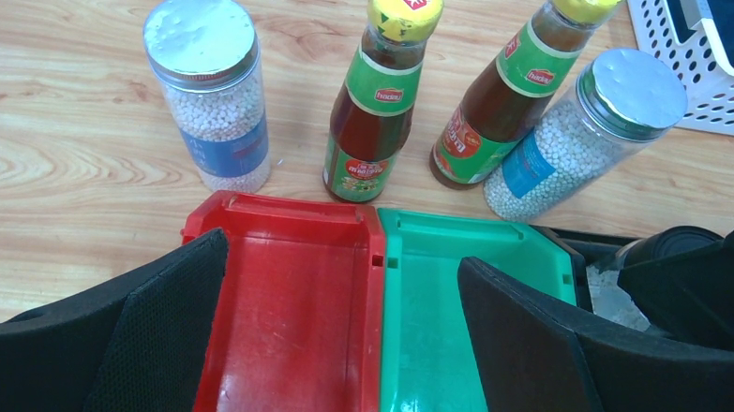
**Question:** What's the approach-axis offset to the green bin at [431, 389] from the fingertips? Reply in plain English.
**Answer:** The approach-axis offset between the TCP and the green bin is 0.8 cm.

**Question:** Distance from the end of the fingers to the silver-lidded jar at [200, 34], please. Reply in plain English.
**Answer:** From the end effector fingertips to the silver-lidded jar at [200, 34] it is 14.3 cm.

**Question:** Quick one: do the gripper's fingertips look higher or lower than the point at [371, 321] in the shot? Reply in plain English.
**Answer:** The gripper's fingertips are higher in the shot.

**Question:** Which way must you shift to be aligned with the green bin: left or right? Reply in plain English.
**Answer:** Relative to the gripper, the green bin is on the right.

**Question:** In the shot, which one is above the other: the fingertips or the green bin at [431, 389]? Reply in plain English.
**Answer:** The fingertips appear above the green bin at [431, 389] in the shot.

